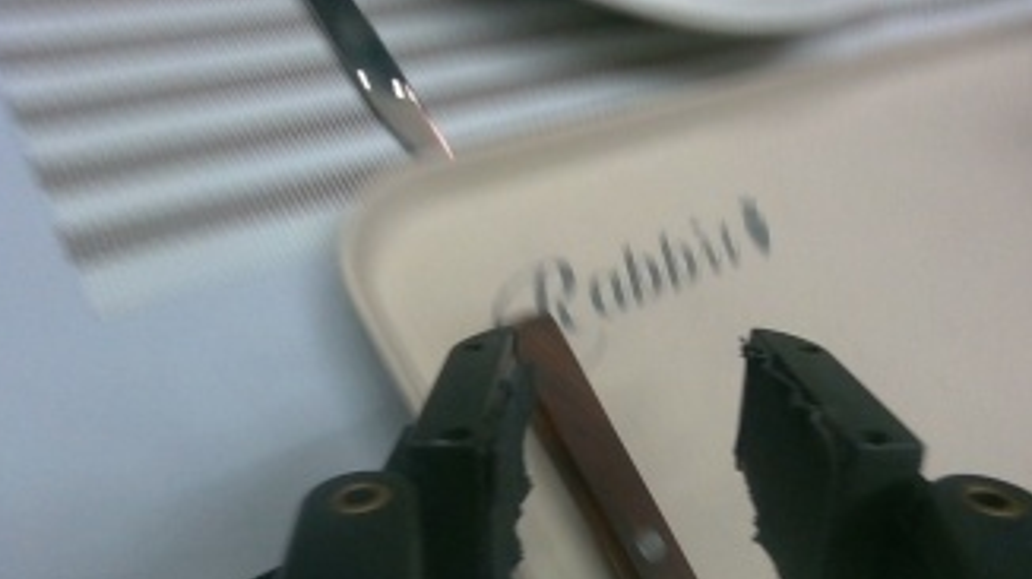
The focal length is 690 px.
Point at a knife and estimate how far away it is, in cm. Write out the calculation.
Pixel: (571, 422)
Endpoints: (610, 552), (665, 522)
Apparent span = √((665 − 610)² + (552 − 522)²) = 63 px
Real span ≈ 1.4 cm
Distance from the camera = focal length × real span ÷ apparent span = 690 × 1.4 ÷ 63 = 15.3 cm
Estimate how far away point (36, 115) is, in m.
0.17
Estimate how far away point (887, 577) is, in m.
0.08
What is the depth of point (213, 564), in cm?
13.5
